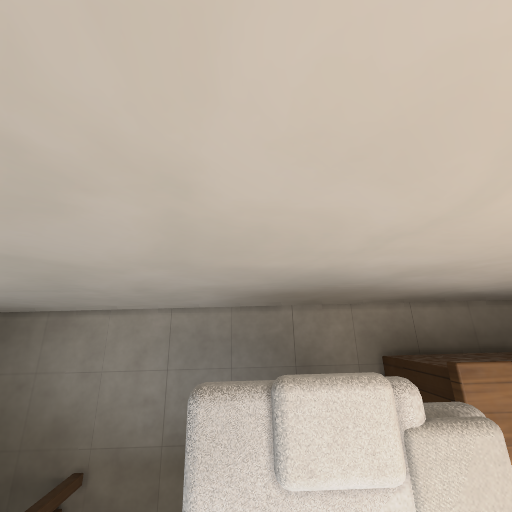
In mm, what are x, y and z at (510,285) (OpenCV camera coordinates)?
(1115, 129, 1094)

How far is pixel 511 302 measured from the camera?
5.575ft

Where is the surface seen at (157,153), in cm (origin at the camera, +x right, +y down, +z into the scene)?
(-9.6, -10.0, 24.2)

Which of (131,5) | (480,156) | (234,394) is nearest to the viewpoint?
(131,5)

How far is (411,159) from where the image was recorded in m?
0.260

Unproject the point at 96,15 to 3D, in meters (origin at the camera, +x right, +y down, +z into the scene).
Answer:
(-0.088, -0.132, 0.137)

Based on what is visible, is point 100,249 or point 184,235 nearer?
point 184,235

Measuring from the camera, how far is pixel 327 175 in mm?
284

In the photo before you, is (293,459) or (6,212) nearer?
(6,212)

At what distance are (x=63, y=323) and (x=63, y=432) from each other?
2.050 feet

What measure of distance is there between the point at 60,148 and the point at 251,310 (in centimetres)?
151.0

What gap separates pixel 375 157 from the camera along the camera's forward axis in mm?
256

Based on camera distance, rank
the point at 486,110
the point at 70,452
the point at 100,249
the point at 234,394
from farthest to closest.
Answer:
the point at 70,452 → the point at 234,394 → the point at 100,249 → the point at 486,110

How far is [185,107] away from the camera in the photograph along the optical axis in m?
0.194

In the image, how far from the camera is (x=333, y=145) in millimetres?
238

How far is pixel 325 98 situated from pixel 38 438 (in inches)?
84.61

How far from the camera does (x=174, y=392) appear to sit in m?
1.513

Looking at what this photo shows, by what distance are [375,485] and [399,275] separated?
1.855 ft

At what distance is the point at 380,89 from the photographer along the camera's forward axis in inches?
7.22

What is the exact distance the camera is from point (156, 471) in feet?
4.581

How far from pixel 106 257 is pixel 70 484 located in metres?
1.516

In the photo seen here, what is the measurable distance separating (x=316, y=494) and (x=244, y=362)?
1.000 meters

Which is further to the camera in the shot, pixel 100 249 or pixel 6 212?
pixel 100 249
